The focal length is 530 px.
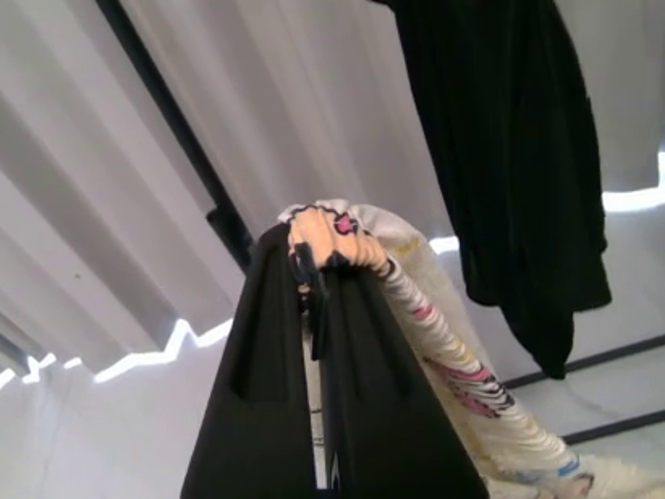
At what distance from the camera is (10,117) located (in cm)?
101.8

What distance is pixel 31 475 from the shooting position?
1.36 m

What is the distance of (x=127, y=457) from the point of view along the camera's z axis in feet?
4.35

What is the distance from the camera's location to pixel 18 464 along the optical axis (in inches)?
55.03

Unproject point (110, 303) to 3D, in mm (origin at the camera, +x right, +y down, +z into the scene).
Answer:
(-629, 154, 1406)

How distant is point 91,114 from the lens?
1.05m

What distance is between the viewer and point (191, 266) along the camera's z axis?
1387 mm

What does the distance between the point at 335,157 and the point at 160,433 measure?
85.4 cm

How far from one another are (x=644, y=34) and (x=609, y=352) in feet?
2.12

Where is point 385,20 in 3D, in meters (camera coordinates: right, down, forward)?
(0.097, -0.438, 1.021)

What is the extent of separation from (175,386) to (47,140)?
75.1 cm

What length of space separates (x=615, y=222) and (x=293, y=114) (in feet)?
2.72

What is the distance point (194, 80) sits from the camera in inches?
41.58

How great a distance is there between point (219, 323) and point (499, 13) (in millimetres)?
1188

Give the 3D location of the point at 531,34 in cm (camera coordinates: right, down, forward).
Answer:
(18.8, -20.7, 53.5)

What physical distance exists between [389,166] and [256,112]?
0.34 meters

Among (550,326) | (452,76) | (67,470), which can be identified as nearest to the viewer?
(452,76)

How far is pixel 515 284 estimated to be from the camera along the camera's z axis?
76.1 centimetres

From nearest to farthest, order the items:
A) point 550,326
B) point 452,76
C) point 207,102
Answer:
point 452,76, point 550,326, point 207,102

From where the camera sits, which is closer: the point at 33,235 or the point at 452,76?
the point at 452,76

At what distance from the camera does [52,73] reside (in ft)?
3.20

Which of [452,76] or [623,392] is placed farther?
[623,392]

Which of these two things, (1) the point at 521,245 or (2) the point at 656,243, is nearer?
(1) the point at 521,245
